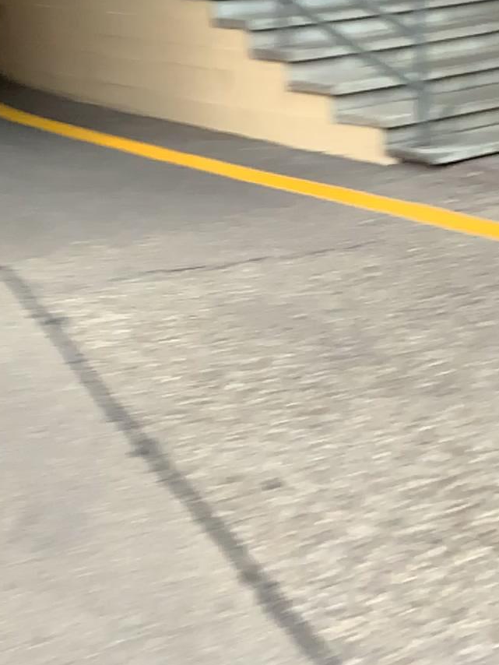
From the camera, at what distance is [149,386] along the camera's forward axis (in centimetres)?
351

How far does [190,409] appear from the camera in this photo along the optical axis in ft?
11.0

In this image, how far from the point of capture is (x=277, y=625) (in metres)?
2.44

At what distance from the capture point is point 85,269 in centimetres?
444

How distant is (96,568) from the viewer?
2.67 metres

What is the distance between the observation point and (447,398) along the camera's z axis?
334 cm

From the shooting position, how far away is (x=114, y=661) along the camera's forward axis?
7.79 ft

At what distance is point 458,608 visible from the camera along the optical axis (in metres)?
2.44
